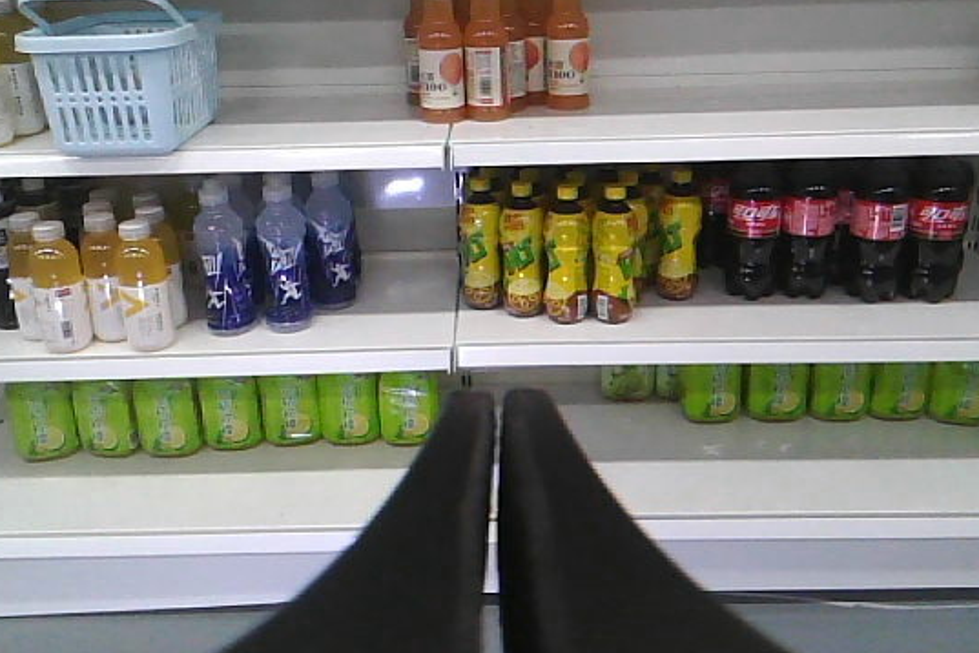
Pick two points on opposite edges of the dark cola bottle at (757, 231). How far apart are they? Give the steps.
Real size ≈ 7.1 cm
Opposite edges: (728, 229), (777, 233)
Size in the image = √((777 - 728)² + (233 - 229)²) = 49 px
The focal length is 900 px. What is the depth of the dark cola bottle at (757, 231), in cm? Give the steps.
Distance from the camera = focal length × real size / size in the image = 900 × 7.1 / 49 = 130.4 cm
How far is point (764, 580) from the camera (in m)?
1.351
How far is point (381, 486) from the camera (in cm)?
140.5
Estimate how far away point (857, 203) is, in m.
1.337
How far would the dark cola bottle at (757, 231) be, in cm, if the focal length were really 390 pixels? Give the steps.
Distance from the camera = focal length × real size / size in the image = 390 × 7.1 / 49 = 56.5 cm
